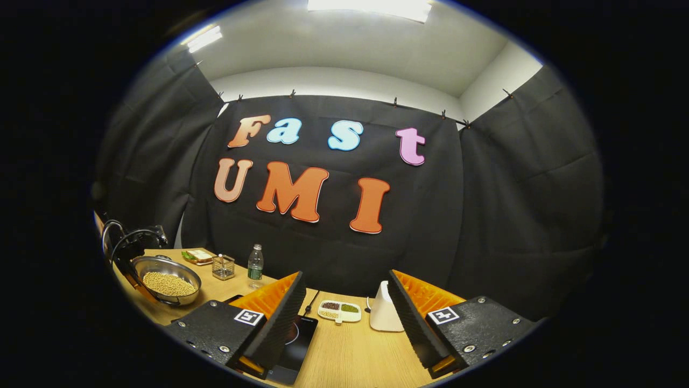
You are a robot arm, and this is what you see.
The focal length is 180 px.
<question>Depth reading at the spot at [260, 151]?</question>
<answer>About 0.779m</answer>
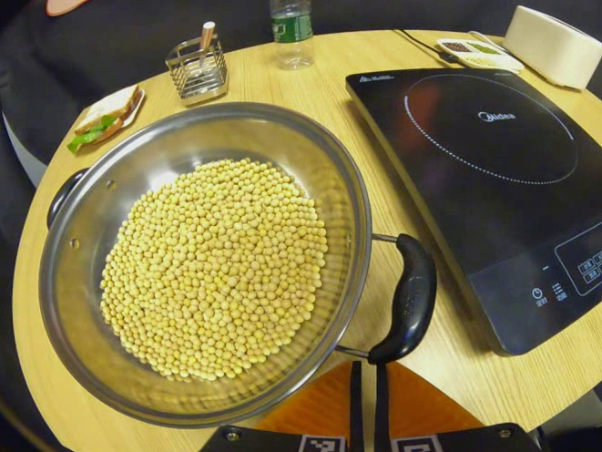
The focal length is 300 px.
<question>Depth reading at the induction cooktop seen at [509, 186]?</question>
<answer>About 0.177m</answer>
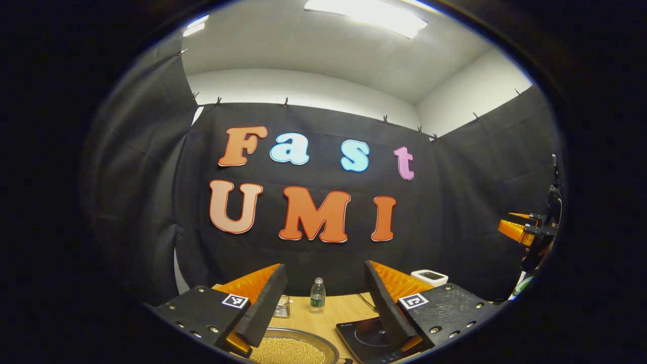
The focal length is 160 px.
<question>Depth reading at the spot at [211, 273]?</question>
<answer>About 0.561m</answer>
